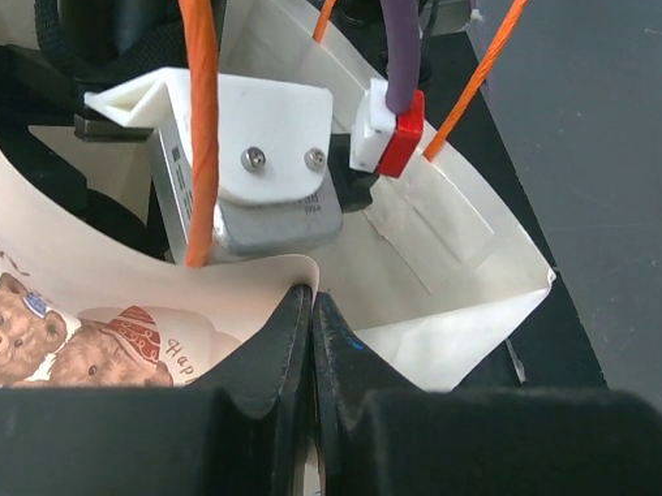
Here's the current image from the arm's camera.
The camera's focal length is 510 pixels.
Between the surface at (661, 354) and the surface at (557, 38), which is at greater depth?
The surface at (557, 38).
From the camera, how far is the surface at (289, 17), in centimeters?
21.7 cm.
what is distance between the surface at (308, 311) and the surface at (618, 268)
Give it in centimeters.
34.4 cm.
